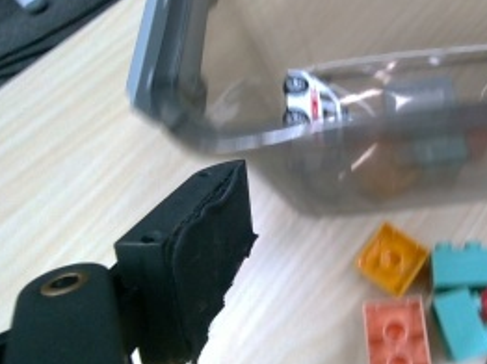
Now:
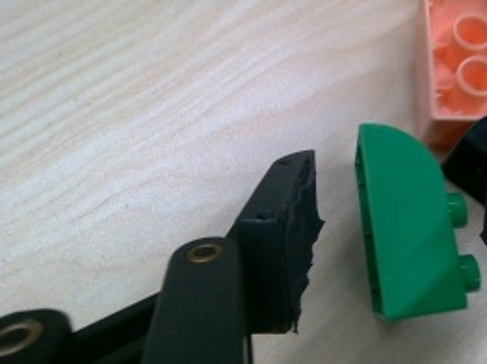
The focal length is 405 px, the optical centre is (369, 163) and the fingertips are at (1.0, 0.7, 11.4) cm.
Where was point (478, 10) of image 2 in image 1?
[396, 314]
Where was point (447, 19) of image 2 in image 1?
[378, 324]
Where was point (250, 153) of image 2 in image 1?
out of view
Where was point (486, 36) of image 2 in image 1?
[403, 332]
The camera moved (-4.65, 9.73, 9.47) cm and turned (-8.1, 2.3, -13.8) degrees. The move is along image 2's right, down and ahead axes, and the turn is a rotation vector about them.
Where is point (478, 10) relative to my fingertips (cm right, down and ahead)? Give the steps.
Same point in image 1: (396, 314)
Lens distortion: small
With the camera's turn undone = (396, 314) rotated by (8.1, -2.3, 13.8) degrees = (350, 252)
Shift in y = 252 − 10 = 242 px
Pixels from centre = 252 − 163 = 89 px
Depth = (focal length × move down − pixels from centre × move ahead) / shift = (405 × 9.73 − 89 × 9.47) / 242 = (3940.65 − 842.83) / 242 = 3097.82 / 242 = 12.8 cm
Right of the camera = (x − centre x) × depth / focal length = (478 − 369) × 12.8 / 405 = 3.4 cm
Down from the camera = (y − centre y) × depth / focal length = (10 − 163) × 12.8 / 405 = -4.8 cm
From the fingertips = (right, down, depth) − fingertips = (3.4, -4.8, 12.8) − (1.0, 0.7, 11.4) = (2.4, -5.5, 1.4) cm
Between the fingers? no
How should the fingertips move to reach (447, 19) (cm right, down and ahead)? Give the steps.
Same point in image 1: (378, 324)
Lens distortion: small
With the camera's turn undone = (378, 324) rotated by (8.1, -2.3, 13.8) degrees = (331, 257)
Shift in y = 257 − 19 = 238 px
Pixels from centre = 257 − 163 = 94 px
Depth = (focal length × move down − pixels from centre × move ahead) / shift = (405 × 9.73 − 94 × 9.47) / 238 = (3940.65 − 890.18) / 238 = 3050.47 / 238 = 12.8 cm
Right of the camera = (x − centre x) × depth / focal length = (447 − 369) × 12.8 / 405 = 2.5 cm
Down from the camera = (y − centre y) × depth / focal length = (19 − 163) × 12.8 / 405 = -4.6 cm
From the fingertips = (right, down, depth) − fingertips = (2.5, -4.6, 12.8) − (1.0, 0.7, 11.4) = (1.5, -5.3, 1.4) cm
Between the fingers? no
